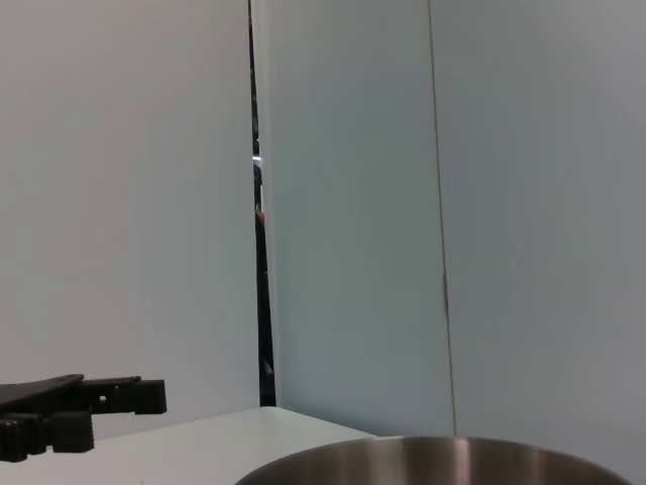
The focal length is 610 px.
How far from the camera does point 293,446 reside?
802 mm

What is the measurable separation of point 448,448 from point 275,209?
2.219 ft

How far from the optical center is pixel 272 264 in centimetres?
106.9

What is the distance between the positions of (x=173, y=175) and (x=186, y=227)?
0.278ft

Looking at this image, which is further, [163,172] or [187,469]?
[163,172]

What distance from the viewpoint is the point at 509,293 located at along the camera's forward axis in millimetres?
638

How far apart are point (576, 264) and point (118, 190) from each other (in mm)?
640

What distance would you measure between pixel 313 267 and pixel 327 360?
0.474 ft

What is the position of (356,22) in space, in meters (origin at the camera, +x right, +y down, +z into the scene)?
(0.037, -0.304, 0.845)

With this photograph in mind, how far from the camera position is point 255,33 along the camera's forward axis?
108.1cm

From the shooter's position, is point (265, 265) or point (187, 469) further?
point (265, 265)

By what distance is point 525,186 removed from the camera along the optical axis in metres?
0.615

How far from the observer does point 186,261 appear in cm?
97.0

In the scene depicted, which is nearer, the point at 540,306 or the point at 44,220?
the point at 540,306

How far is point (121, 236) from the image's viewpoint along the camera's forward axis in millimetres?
903

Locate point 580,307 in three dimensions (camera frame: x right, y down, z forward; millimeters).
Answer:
(235, 60, 576)

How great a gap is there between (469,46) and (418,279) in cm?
27.4

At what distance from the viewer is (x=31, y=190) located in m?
0.824

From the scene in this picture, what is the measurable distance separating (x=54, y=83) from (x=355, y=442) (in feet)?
2.205

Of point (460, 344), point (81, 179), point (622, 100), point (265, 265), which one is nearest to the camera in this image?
point (622, 100)

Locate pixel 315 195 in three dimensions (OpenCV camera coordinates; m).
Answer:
(-0.022, -0.075, 0.944)

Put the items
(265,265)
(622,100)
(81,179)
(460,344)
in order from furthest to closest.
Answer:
(265,265), (81,179), (460,344), (622,100)

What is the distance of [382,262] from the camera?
2.659 feet
